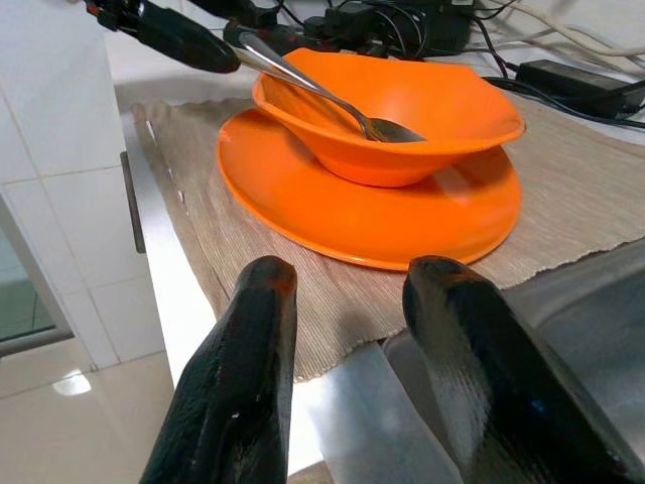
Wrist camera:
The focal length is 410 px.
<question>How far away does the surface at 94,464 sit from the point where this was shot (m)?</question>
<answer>0.835</answer>
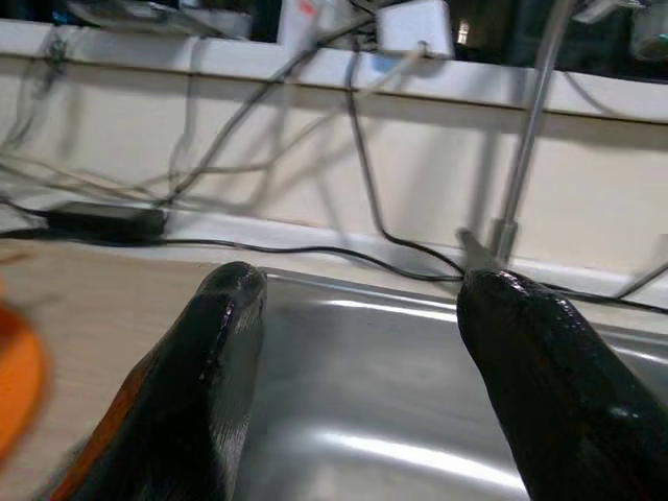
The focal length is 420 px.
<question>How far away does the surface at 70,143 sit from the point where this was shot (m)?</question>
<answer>0.523</answer>
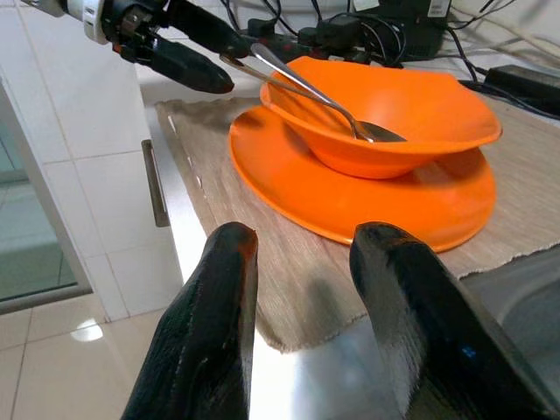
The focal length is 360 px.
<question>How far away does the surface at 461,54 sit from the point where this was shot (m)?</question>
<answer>0.544</answer>
